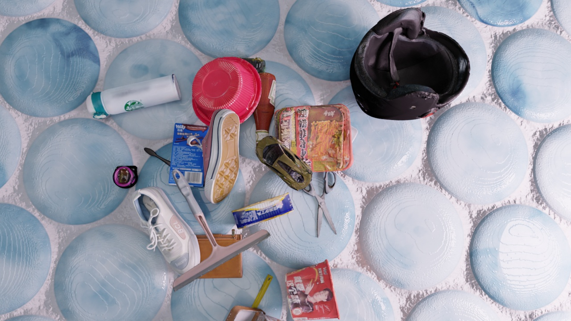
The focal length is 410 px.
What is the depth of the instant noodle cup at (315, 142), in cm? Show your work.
Opposite edges: (276, 133), (356, 133)
True size parallel to the image plane: about 19.8 cm
Apparent size = 356 - 276 = 80 px
Depth = focal length * true size / apparent size = 410 * 19.8 / 80 = 101.5 cm
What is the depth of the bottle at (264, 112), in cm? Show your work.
Opposite edges: (268, 72), (257, 143)
True size parallel to the image plane: about 18.3 cm
Apparent size = sqrt((268 - 257)^2 + (143 - 72)^2) = 72 px
Depth = focal length * true size / apparent size = 410 * 18.3 / 72 = 104.2 cm
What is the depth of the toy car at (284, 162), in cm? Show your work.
Opposite edges: (257, 141), (309, 184)
True size parallel to the image plane: about 16.1 cm
Apparent size = sqrt((309 - 257)^2 + (184 - 141)^2) = 67 px
Depth = focal length * true size / apparent size = 410 * 16.1 / 67 = 98.5 cm
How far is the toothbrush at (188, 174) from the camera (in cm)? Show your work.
Opposite edges: (145, 152), (202, 179)
True size parallel to the image plane: about 16.0 cm
Apparent size = sqrt((202 - 145)^2 + (179 - 152)^2) = 63 px
Depth = focal length * true size / apparent size = 410 * 16.0 / 63 = 104.1 cm
